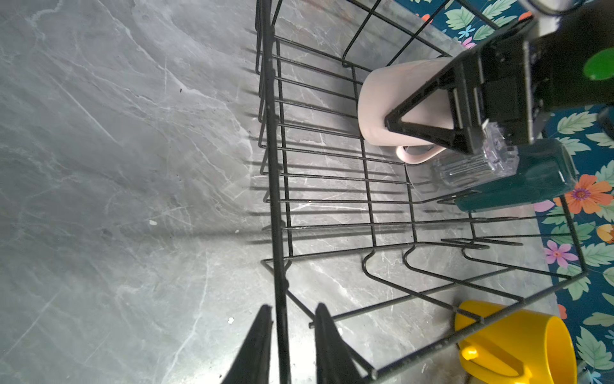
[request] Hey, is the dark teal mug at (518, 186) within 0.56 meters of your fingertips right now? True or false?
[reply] True.
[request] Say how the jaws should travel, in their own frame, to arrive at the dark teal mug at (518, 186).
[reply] Right by 0.283 meters; down by 0.023 meters; forward by 0.179 meters.
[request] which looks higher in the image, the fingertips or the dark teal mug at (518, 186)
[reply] The dark teal mug at (518, 186).
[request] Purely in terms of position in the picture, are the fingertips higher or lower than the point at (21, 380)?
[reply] Higher.
